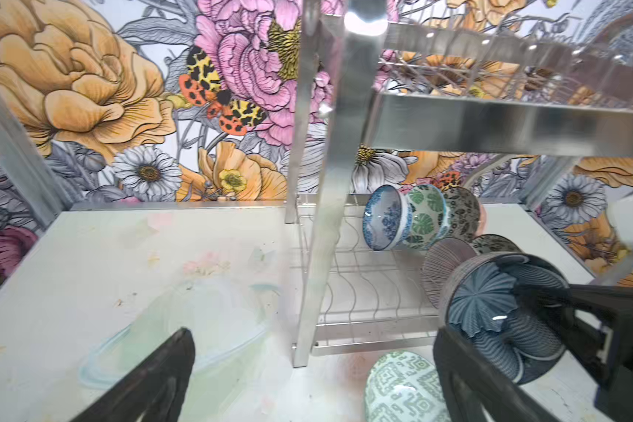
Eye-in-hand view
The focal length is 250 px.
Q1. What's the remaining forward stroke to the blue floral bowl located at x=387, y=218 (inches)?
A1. 15.1 in

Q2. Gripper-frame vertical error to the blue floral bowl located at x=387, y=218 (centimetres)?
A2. down 17.2 cm

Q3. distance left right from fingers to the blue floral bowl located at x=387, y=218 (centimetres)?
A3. right 15.5 cm

